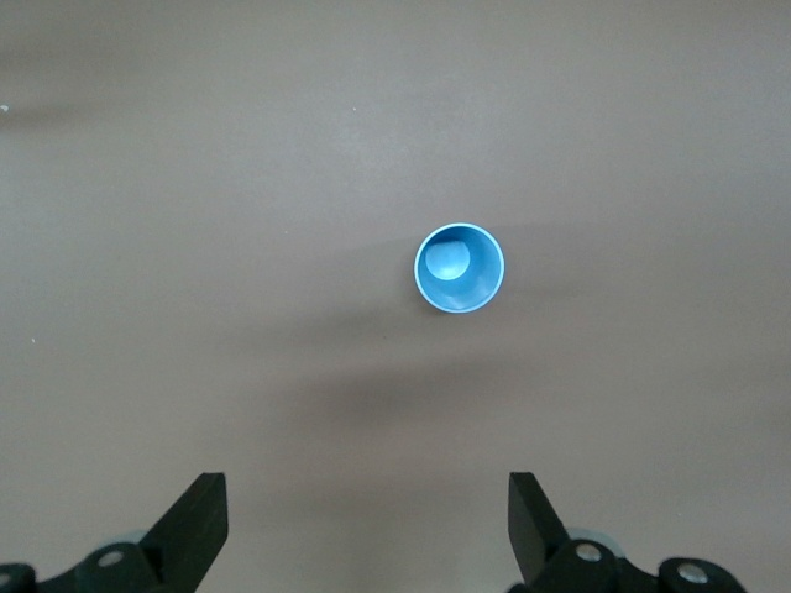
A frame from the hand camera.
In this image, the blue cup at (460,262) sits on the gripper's right.
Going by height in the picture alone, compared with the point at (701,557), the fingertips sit higher.
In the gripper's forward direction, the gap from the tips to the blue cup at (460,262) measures 0.365 m.
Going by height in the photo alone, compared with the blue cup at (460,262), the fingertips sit lower.
